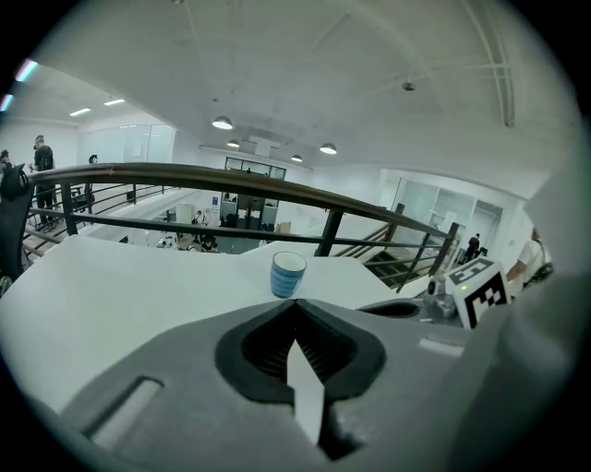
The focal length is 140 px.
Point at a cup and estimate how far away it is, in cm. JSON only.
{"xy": [286, 275], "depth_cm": 28.3}
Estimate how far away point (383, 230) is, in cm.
321.9
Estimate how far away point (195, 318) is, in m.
0.21
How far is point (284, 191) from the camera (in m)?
0.50
